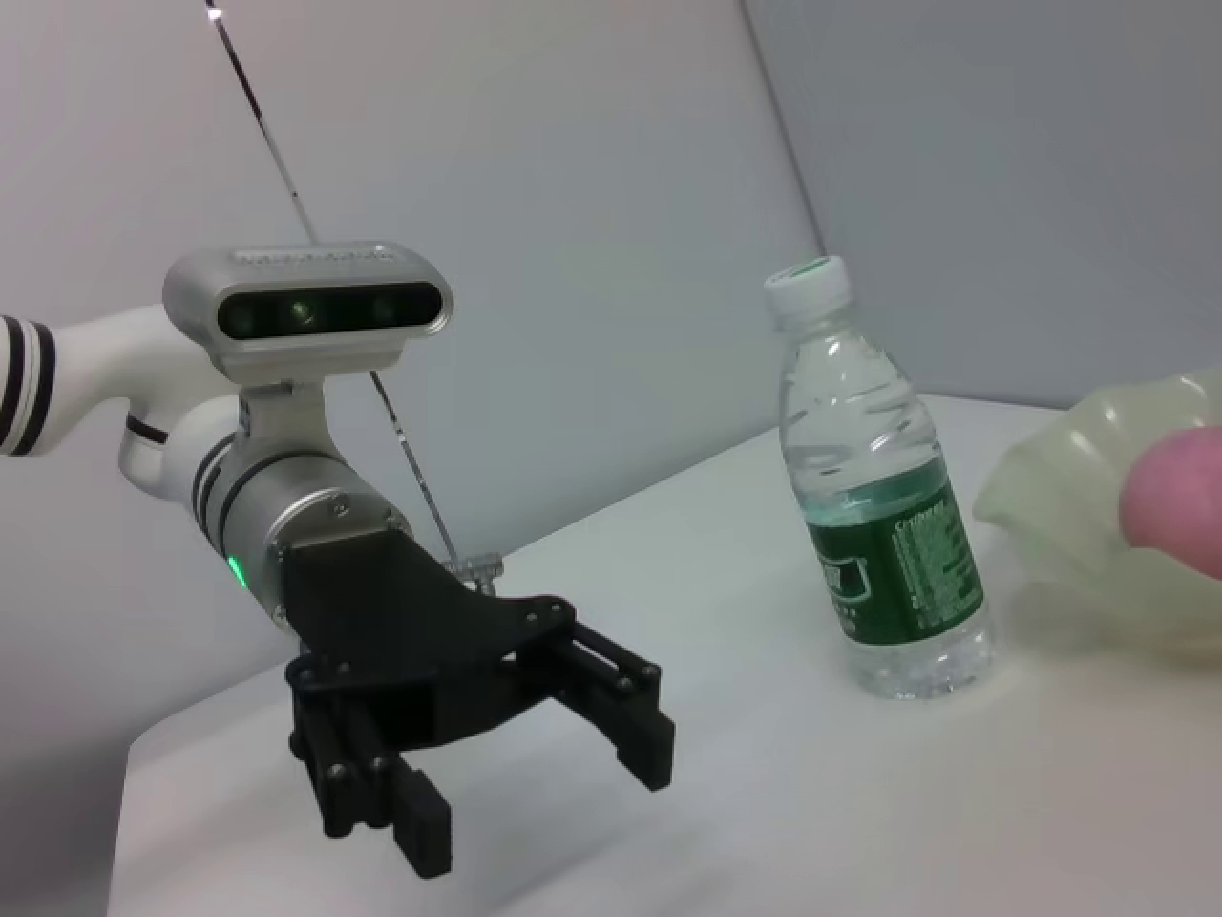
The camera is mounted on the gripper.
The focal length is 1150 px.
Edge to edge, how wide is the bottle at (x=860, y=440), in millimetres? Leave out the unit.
57
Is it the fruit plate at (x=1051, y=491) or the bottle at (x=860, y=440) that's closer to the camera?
bottle
